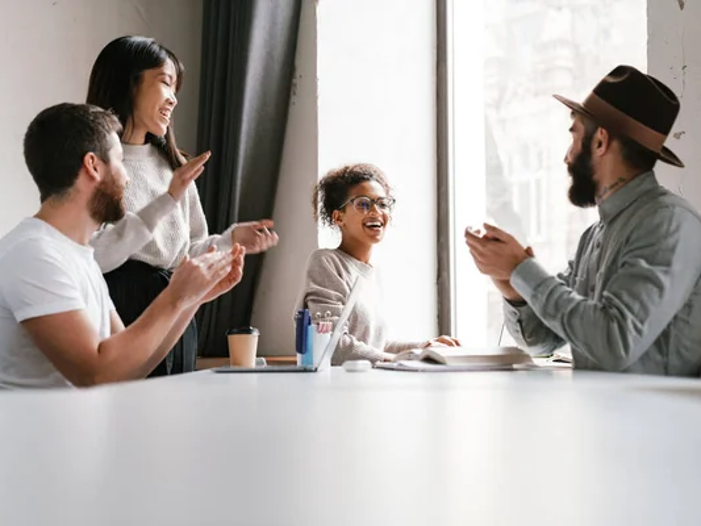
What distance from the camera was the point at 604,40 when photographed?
11.3ft

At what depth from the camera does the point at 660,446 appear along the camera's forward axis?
0.63 meters

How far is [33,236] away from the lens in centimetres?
202

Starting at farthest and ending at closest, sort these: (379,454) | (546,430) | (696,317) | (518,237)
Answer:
(518,237), (696,317), (546,430), (379,454)

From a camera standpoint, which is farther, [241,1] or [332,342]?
[241,1]

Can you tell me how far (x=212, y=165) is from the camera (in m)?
4.13

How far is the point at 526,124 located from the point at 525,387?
2.57m

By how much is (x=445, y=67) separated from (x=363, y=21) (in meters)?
0.42

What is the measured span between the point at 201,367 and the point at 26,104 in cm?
132

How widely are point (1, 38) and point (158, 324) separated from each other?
2255 mm

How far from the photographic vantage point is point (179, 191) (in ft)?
8.12

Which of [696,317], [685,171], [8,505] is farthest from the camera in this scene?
[685,171]

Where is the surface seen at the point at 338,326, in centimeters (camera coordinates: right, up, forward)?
(-3, -14, 205)

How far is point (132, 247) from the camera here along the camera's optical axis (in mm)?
2478

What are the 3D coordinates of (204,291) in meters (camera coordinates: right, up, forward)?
(-0.33, -0.06, 2.11)

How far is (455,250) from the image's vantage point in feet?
13.6

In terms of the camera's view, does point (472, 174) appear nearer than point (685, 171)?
No

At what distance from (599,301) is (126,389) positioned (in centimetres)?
107

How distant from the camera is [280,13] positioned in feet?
13.2

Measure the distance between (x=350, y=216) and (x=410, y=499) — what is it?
2789 millimetres

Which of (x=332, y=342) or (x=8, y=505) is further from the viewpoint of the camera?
(x=332, y=342)

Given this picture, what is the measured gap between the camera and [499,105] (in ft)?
13.2

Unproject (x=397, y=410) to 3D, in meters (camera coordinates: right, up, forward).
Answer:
(0.05, -0.15, 0.96)
